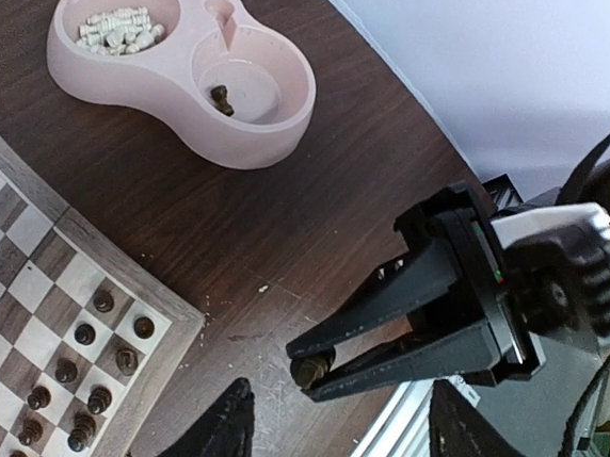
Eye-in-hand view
To face the pink double bowl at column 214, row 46 head-on, the hand should translate 13.3 cm left and 10.7 cm up.
The distance between the camera and the chessboard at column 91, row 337 comes out to 20.8 cm.
Horizontally, the chessboard is offset from the gripper to the left.
